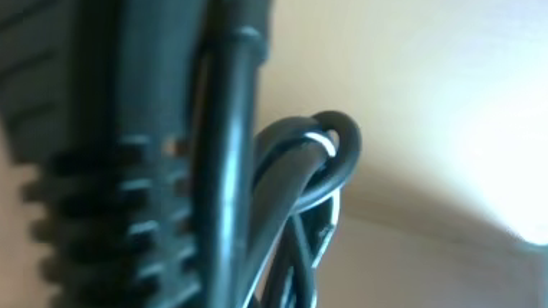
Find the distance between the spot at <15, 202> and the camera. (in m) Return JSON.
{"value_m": 0.480}
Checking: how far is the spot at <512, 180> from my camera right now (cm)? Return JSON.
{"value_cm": 72.2}
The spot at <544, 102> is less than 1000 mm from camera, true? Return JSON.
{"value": true}
